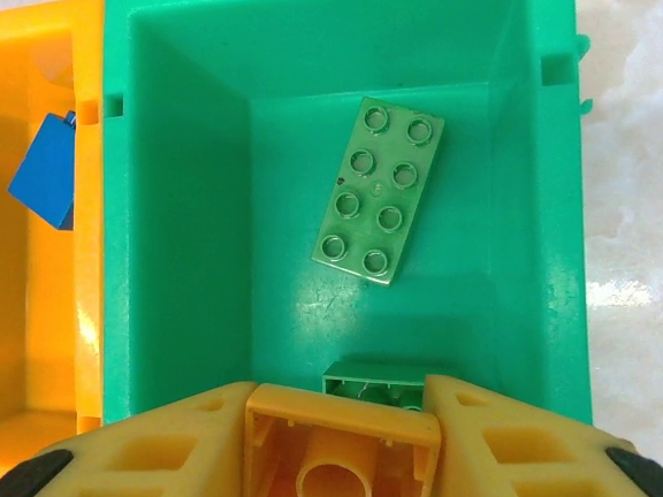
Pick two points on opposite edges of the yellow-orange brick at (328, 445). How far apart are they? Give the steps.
True span ≈ 3.3 cm
Edge pixels: (244, 443), (439, 449)
Apparent span = √((439 − 244)² + (449 − 443)²) = 195 px
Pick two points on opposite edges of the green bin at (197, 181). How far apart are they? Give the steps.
True span ≈ 11.9 cm
Edge pixels: (103, 187), (580, 186)
Apparent span = √((580 − 103)² + (187 − 186)²) = 477 px
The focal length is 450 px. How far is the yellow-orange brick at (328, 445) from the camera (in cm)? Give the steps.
Depth = focal length × true span / apparent span = 450 × 3.3 / 195 = 7.6 cm
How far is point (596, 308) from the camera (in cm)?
16.5
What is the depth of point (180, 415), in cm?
7.4
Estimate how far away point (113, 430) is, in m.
0.07
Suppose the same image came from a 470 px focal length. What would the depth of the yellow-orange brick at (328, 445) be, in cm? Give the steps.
Depth = focal length × true span / apparent span = 470 × 3.3 / 195 = 8.0 cm
